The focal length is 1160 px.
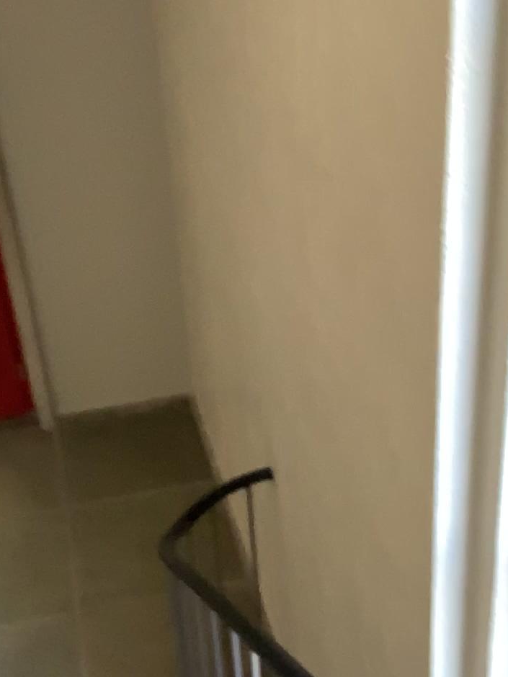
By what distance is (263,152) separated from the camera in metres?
2.98

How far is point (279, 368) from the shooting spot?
324 cm

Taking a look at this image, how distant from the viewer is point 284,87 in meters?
2.57

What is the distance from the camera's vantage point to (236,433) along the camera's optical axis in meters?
4.42

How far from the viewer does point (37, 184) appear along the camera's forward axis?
4882mm

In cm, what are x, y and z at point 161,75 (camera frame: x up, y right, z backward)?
(106, -38, -479)

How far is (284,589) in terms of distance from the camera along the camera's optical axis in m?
3.76

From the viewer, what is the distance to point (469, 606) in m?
1.97

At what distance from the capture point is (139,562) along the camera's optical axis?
15.1 ft

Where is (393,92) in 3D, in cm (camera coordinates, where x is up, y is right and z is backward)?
(37, 21, -182)

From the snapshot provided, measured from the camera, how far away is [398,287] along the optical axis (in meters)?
1.96

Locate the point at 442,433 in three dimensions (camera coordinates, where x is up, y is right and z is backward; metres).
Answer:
(-0.15, 0.29, -1.82)
